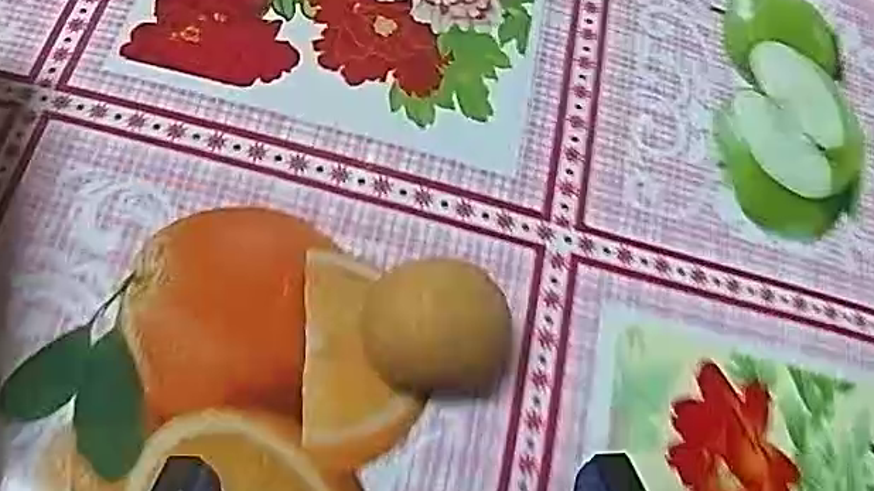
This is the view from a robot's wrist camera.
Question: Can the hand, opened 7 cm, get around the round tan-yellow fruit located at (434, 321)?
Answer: yes

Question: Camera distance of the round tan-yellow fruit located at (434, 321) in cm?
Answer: Close to 15.6 cm.

